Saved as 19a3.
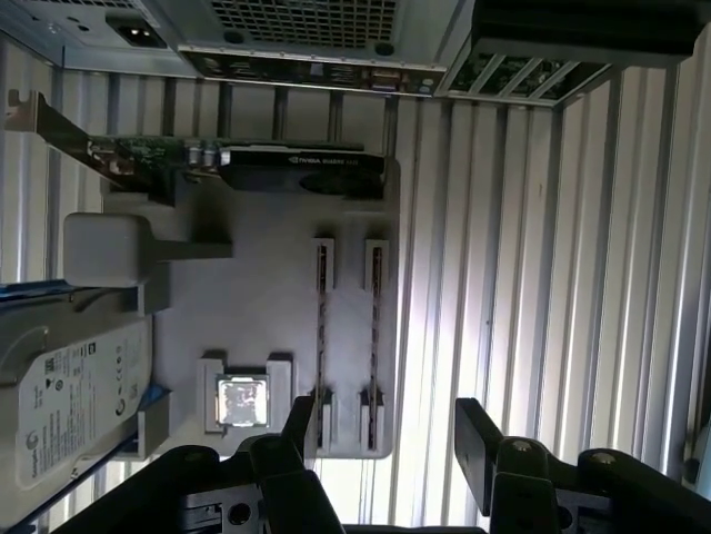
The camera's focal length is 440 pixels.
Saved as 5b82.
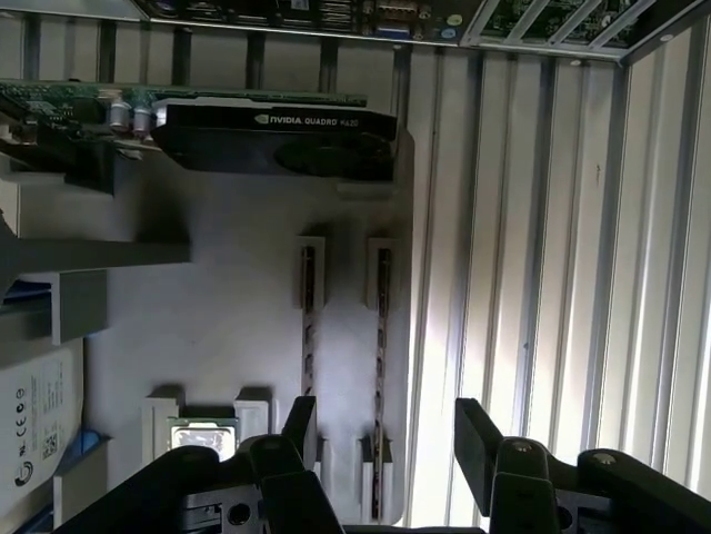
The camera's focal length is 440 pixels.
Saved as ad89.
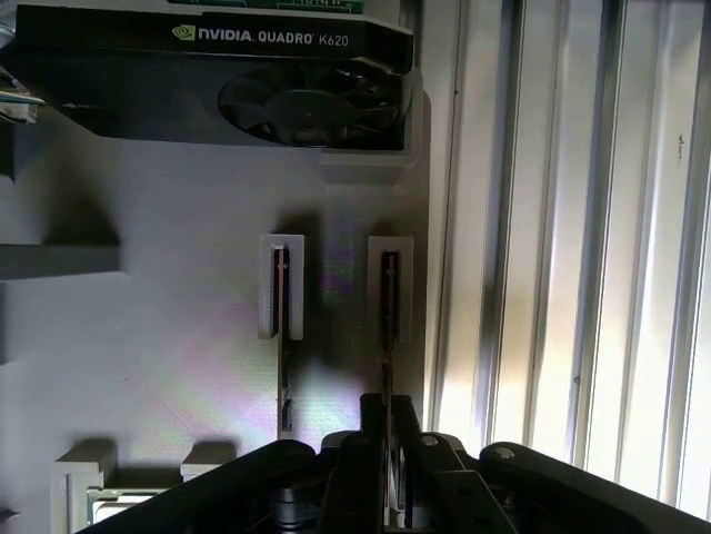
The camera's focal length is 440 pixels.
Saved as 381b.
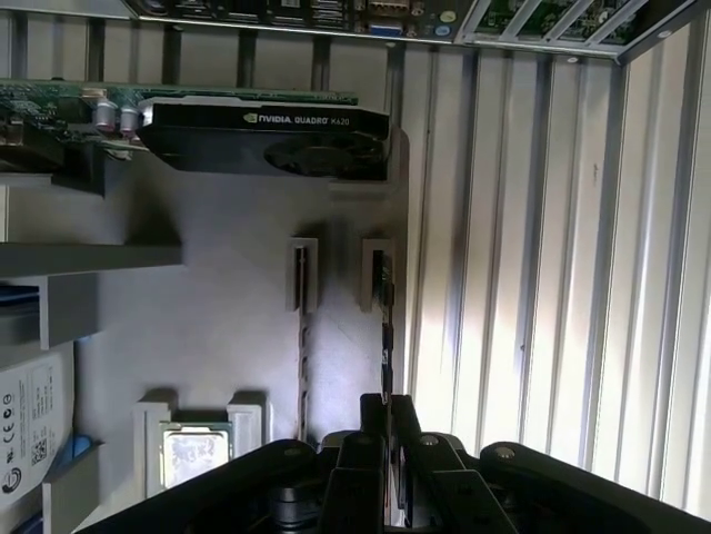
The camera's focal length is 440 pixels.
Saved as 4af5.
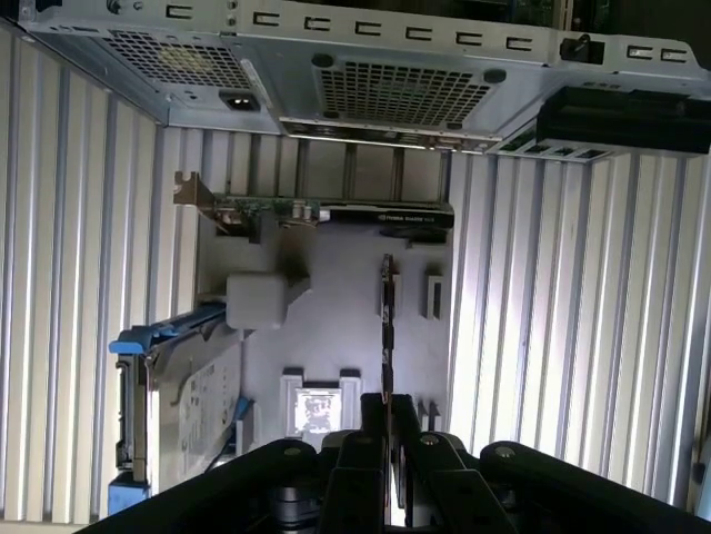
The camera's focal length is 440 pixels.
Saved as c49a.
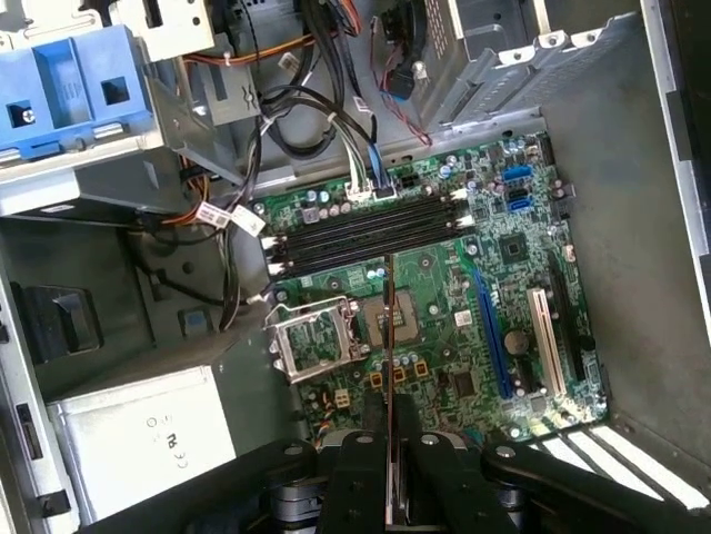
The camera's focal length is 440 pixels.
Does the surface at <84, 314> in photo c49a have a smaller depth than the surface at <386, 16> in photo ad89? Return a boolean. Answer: False
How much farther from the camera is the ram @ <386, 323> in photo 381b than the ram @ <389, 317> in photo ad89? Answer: 0.058 m.
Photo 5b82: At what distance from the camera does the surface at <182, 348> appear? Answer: 0.231 m.
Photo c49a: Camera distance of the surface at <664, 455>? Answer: 0.299 m.
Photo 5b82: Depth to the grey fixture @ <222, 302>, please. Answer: 0.230 m.
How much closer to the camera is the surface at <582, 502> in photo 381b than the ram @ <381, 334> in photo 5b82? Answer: 0.131 m.
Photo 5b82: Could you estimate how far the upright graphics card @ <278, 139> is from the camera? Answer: 0.160 m.
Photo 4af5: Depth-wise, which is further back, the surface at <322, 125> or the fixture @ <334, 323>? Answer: The fixture @ <334, 323>.
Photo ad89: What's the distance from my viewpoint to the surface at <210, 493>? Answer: 0.087 m.
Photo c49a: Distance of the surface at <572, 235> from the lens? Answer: 0.354 m.
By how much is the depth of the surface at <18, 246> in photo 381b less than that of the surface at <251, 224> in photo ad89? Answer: 0.047 m.
